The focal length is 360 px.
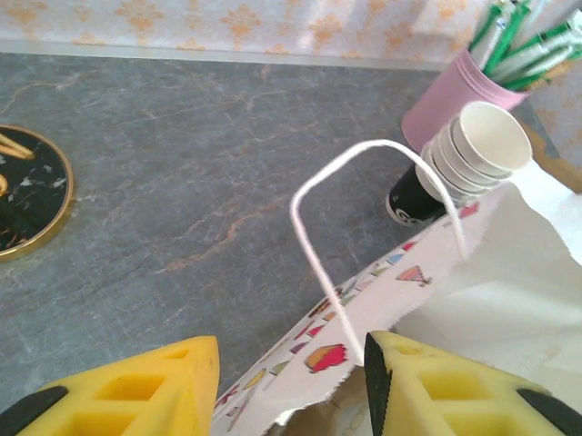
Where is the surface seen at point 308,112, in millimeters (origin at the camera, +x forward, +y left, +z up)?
(549, -34, 164)

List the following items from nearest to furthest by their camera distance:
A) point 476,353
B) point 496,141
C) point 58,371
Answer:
point 476,353, point 58,371, point 496,141

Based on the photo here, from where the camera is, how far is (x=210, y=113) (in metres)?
0.498

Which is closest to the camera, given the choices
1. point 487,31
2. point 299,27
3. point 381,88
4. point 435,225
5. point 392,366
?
point 392,366

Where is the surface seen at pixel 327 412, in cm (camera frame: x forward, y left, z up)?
(34.7, -4.0, -19.0)

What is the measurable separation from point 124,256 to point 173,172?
12.1 centimetres

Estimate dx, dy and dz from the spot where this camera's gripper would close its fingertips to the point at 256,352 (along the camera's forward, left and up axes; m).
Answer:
(0.295, 0.033, -0.111)

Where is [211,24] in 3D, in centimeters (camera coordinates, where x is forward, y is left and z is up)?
(53.0, 11.2, 29.0)

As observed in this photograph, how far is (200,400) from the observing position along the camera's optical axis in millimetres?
80

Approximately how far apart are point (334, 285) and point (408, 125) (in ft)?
0.991

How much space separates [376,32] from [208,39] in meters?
0.287

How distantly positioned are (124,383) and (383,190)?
49.3 centimetres

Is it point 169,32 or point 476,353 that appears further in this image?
point 169,32

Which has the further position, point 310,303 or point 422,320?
point 310,303

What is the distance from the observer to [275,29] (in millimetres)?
563

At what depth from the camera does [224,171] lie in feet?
1.533

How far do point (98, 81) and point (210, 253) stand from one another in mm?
280

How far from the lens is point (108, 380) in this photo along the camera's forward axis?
7.0 centimetres

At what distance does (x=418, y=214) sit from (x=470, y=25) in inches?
16.85

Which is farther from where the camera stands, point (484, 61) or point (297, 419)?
point (484, 61)

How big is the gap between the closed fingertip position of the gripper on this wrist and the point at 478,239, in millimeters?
140

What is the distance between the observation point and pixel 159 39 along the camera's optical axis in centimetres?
53.0

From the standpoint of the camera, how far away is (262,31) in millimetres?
561

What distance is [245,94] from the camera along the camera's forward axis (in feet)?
1.735

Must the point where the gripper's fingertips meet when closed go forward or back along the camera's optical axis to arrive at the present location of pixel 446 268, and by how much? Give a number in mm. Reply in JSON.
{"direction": "forward", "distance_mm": 89}

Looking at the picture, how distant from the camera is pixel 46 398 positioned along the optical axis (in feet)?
0.205

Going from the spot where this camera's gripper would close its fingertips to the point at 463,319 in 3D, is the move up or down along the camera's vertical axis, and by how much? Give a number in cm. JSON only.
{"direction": "down", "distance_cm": 5.0}
